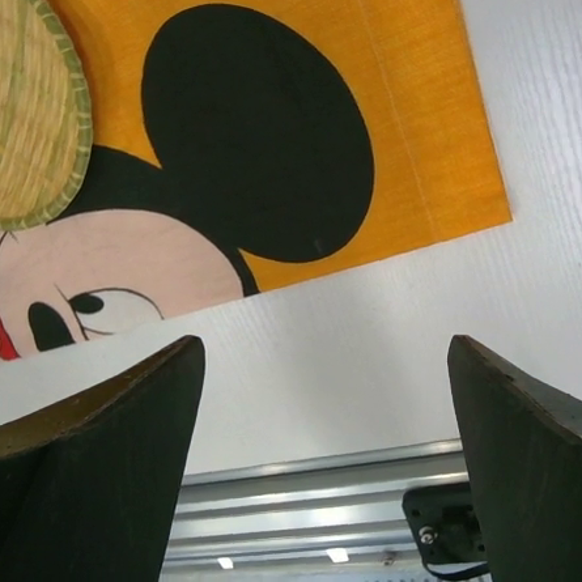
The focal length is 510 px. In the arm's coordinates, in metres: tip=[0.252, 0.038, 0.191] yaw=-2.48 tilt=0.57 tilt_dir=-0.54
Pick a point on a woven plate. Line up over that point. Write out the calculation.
Woven plate: pixel (4, 107)
Where the gripper would land: (393, 209)
Error right in the picture ≈ -0.259 m
Error up in the picture ≈ 0.055 m
Picture right, in the arm's axes = (cos(yaw), sin(yaw)) = (cos(-2.48), sin(-2.48)) = (-0.789, -0.614)
Picture up, in the arm's axes = (-sin(yaw), cos(yaw)) = (0.614, -0.789)
Move = error right × picture right + error up × picture up = -0.259 × (-0.789, -0.614) + 0.055 × (0.614, -0.789) = (0.238, 0.116) m
Target = tip + move = (0.252, 0.038) + (0.238, 0.116) = (0.490, 0.154) m
Distance to move = √(0.238² + 0.116²) = 0.265 m
Lined up to begin with (within 0.02 m)? 0.265 ≥ 0.02, so no
